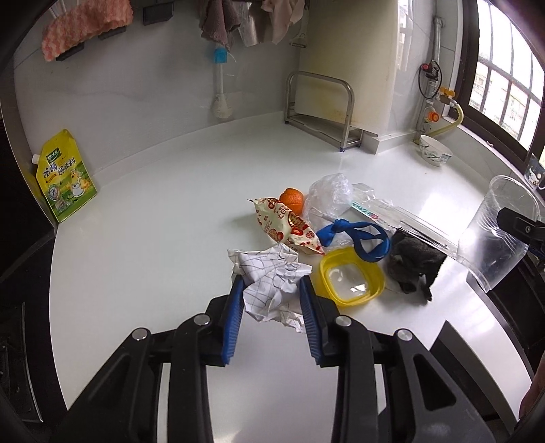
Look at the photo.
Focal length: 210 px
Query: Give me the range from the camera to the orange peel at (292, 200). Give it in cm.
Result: 27 cm.
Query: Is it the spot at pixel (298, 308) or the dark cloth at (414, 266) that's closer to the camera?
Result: The spot at pixel (298, 308).
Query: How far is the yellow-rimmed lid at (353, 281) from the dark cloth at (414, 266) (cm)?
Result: 8 cm.
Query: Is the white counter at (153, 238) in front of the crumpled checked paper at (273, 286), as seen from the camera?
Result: Nope.
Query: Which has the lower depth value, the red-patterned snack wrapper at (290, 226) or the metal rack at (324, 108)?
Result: The red-patterned snack wrapper.
